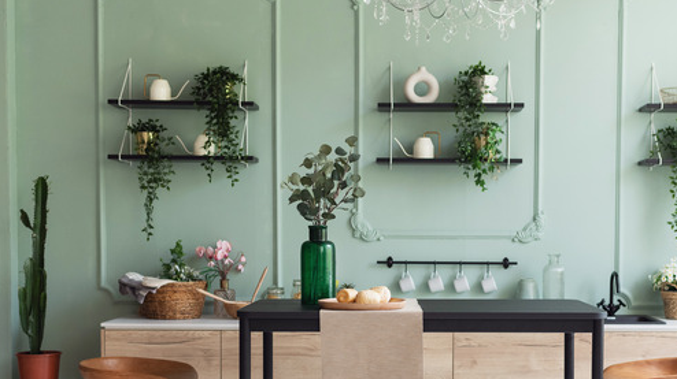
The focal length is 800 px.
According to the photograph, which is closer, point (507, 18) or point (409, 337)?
point (409, 337)

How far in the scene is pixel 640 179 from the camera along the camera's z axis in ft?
14.4

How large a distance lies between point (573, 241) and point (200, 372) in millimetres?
2129

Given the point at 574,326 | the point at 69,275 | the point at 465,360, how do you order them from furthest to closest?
the point at 69,275, the point at 465,360, the point at 574,326

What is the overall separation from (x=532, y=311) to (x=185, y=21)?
2.82 m

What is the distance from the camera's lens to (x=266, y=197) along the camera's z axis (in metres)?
4.56

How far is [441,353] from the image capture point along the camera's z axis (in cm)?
394

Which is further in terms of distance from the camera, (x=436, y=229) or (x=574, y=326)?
(x=436, y=229)

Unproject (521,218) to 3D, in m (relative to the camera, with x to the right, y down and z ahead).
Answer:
(1.03, 0.16, 4.43)

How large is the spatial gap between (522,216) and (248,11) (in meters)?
1.92

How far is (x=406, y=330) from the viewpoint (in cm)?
263

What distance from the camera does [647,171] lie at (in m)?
4.37

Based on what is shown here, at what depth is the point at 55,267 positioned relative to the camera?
4646 millimetres

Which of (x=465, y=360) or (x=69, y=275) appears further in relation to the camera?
(x=69, y=275)

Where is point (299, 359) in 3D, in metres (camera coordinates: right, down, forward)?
(-0.19, 0.85, 4.00)

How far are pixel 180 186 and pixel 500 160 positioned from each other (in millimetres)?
1794

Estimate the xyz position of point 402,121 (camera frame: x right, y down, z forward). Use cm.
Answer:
(36, -38, 449)

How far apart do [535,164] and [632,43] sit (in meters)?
0.87

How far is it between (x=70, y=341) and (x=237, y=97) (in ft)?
5.44

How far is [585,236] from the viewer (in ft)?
14.4

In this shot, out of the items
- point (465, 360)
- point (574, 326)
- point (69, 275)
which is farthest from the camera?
point (69, 275)

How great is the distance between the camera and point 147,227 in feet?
15.0

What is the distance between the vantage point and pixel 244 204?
456 centimetres
